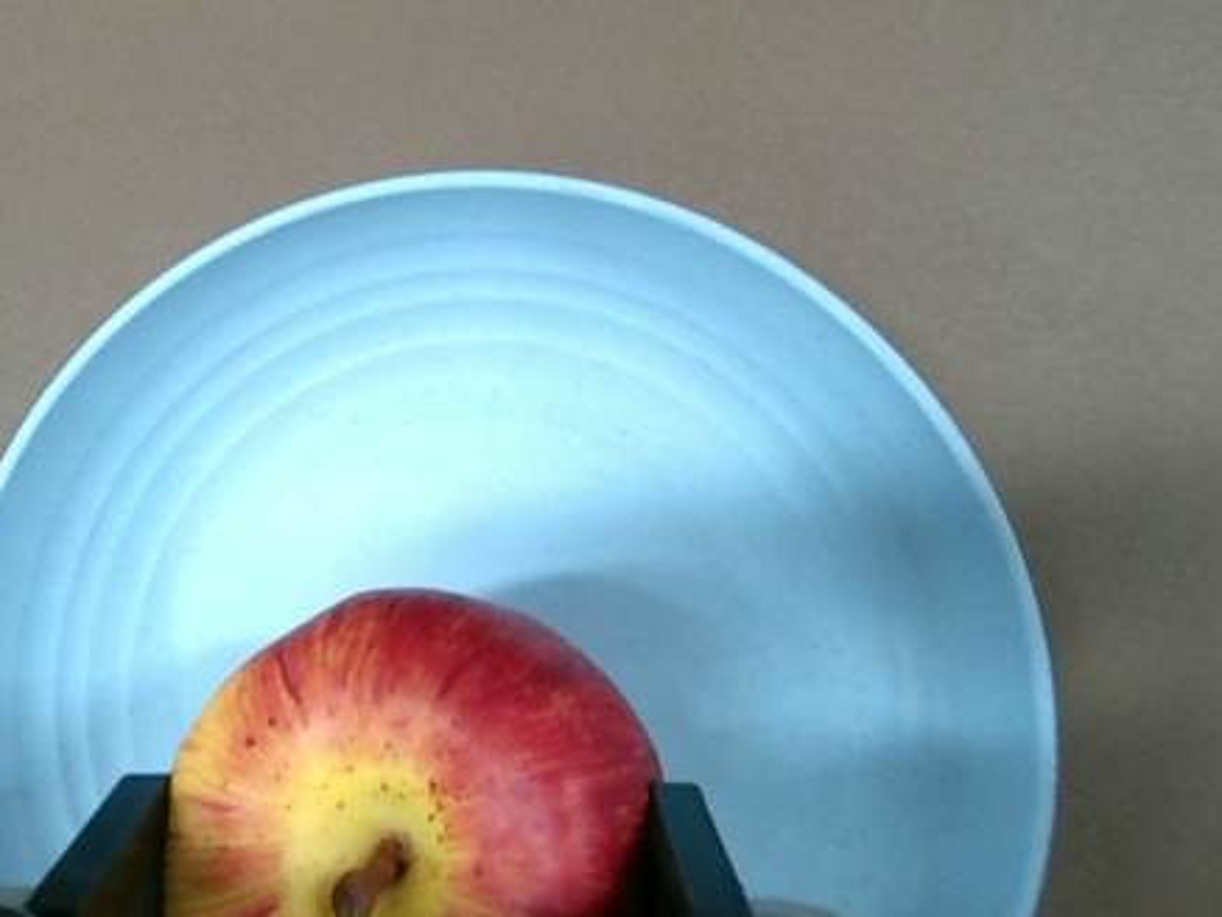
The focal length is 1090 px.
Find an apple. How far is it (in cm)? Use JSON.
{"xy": [404, 868], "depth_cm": 13.3}
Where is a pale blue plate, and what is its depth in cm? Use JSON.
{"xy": [555, 398], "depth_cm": 21.1}
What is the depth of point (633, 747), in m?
0.15
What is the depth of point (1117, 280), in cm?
20.7
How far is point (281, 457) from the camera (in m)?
0.22
